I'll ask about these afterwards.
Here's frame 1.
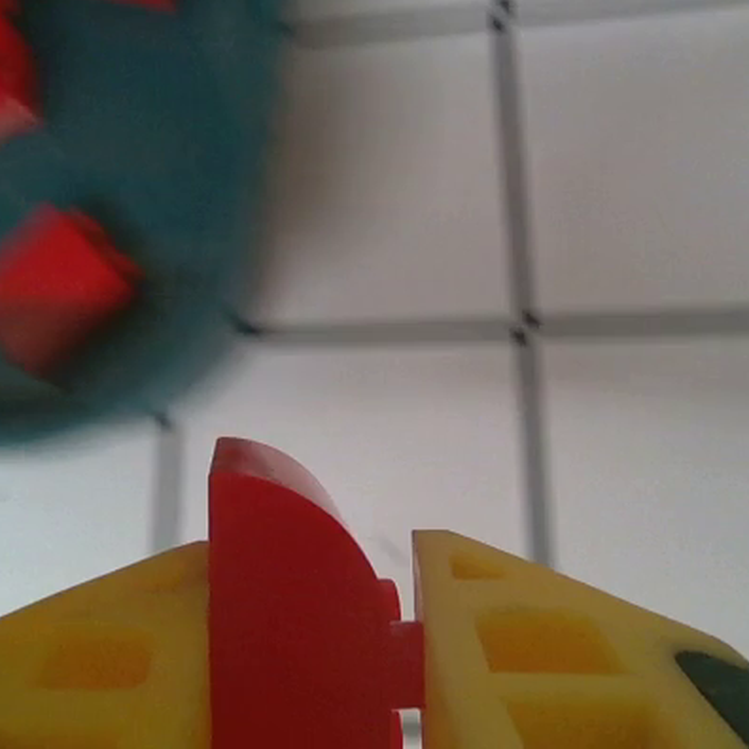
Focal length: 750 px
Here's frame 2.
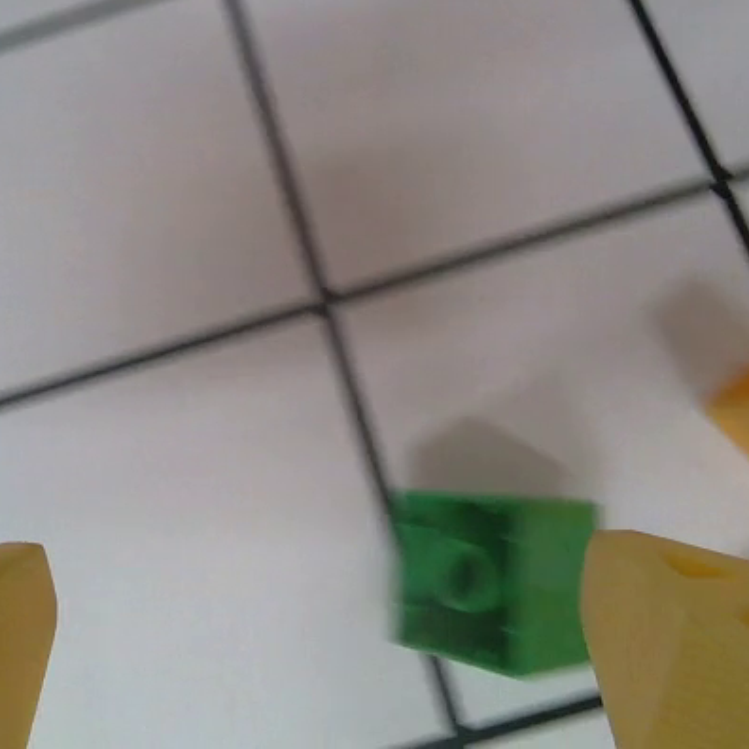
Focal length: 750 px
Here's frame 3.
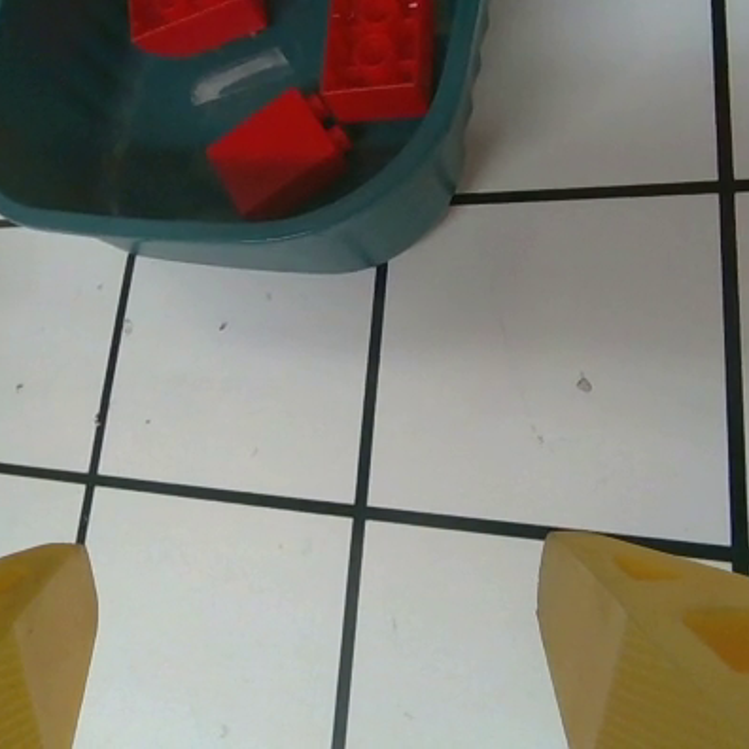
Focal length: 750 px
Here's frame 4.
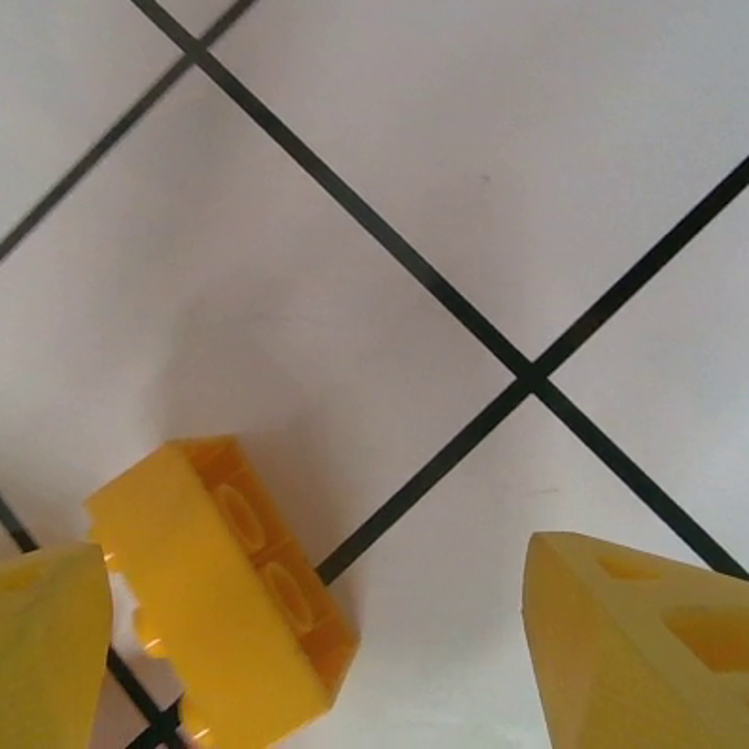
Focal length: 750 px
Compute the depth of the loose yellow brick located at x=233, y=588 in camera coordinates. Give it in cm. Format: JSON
{"estimate_cm": 12.0}

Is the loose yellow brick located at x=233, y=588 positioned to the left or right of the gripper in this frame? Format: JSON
{"estimate": "left"}

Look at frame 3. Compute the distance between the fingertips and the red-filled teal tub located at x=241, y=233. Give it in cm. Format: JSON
{"estimate_cm": 11.0}

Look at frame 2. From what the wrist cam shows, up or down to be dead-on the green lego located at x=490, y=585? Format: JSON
{"estimate": "down"}

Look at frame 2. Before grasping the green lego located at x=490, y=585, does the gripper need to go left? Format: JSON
{"estimate": false}

